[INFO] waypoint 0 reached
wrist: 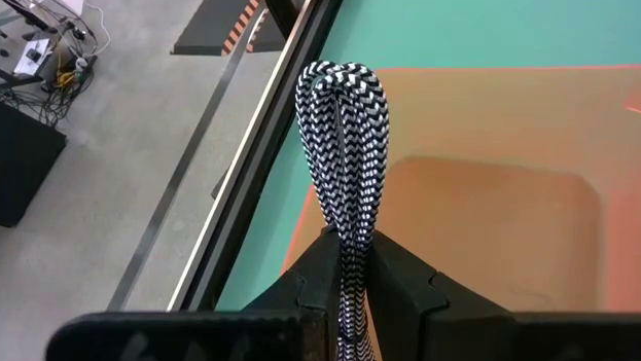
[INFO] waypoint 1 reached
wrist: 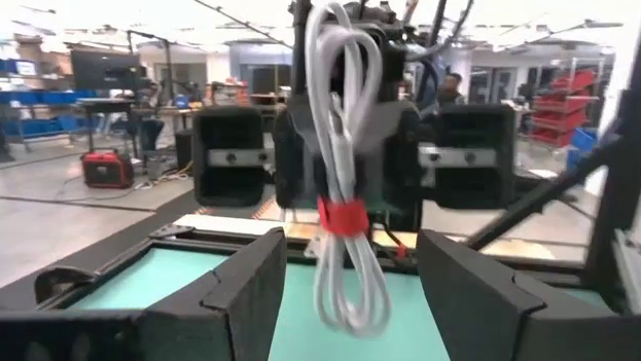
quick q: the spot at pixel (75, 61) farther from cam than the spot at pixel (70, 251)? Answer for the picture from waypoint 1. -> Yes
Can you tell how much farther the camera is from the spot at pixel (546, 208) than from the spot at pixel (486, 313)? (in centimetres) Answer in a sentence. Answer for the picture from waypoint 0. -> The extra depth of the spot at pixel (546, 208) over the spot at pixel (486, 313) is 10.7 cm.
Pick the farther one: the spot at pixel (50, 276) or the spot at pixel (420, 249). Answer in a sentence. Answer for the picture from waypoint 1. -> Of the spot at pixel (50, 276) and the spot at pixel (420, 249), the camera is farther from the spot at pixel (50, 276).
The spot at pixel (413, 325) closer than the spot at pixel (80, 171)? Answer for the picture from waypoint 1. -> Yes
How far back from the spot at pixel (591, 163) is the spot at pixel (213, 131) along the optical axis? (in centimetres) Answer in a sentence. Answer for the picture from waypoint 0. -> Behind the spot at pixel (591, 163), at a greater camera distance, sits the spot at pixel (213, 131), by 141.6 cm.
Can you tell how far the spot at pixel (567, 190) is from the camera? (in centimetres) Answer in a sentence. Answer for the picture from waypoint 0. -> The estimated depth of the spot at pixel (567, 190) from the camera is 16.2 cm.
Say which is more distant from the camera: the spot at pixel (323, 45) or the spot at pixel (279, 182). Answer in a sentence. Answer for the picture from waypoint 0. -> Measured from the camera, the farther of the spot at pixel (323, 45) and the spot at pixel (279, 182) is the spot at pixel (323, 45).
